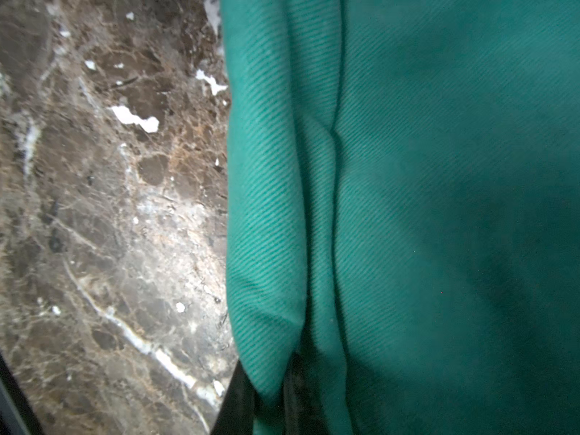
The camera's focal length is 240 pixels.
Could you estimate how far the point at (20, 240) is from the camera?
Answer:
Estimated at 12.3 cm.
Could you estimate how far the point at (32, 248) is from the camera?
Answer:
Estimated at 12.2 cm.
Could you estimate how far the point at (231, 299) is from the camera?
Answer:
Estimated at 7.3 cm.
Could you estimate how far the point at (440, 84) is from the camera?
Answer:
Estimated at 9.8 cm.
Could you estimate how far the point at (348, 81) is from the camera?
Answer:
Estimated at 9.3 cm.
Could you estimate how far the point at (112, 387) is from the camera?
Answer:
Estimated at 11.5 cm.
